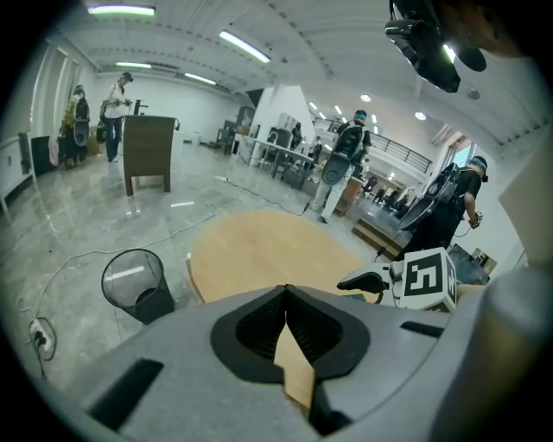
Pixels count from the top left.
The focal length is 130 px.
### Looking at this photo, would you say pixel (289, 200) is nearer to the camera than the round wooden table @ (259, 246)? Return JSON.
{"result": false}

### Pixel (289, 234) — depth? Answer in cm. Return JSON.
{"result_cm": 43.2}

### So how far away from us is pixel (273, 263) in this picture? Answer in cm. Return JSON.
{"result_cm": 30.5}

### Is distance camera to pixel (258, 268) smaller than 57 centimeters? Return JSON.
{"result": true}

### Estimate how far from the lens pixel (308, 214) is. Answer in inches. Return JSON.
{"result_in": 74.9}

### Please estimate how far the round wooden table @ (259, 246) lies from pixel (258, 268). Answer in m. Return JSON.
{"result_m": 0.073}

